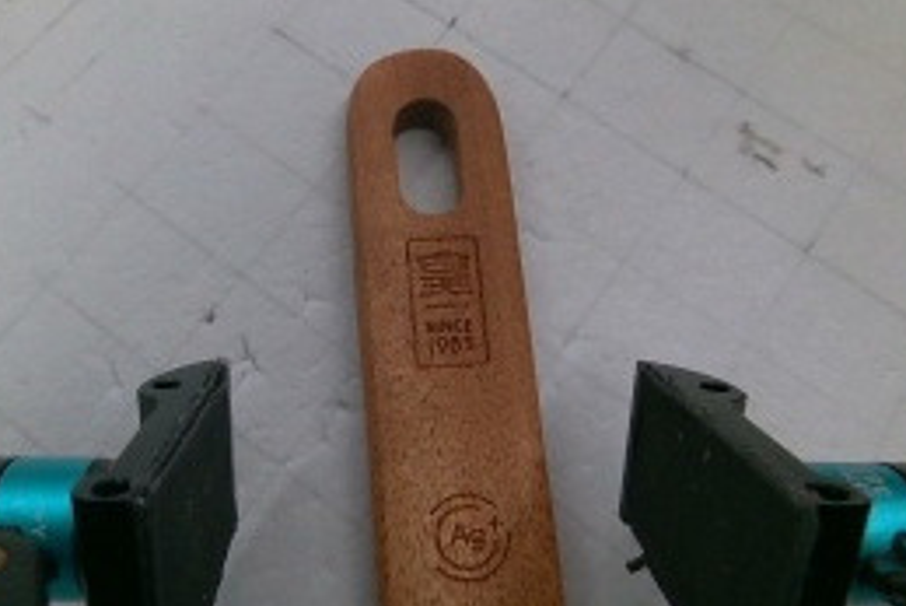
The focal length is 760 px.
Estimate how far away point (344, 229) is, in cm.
12.4
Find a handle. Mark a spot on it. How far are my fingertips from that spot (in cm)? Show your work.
Where the fingertips would meet: pixel (422, 432), depth ≈ 11.4 cm
Handle: pixel (463, 506), depth ≈ 10.4 cm
Ahead = object depth - fingertip depth = 10.4 - 11.4 = -1.0 cm
Right of the fingertips ≈ 0.5 cm
Down from the fingertips ≈ 1.0 cm
Total distance = √(ahead² + right² + down²) = √((-1.0)² + 0.5² + 1.0²) = 1.5 cm
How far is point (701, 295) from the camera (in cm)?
12.1
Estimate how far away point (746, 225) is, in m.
0.124
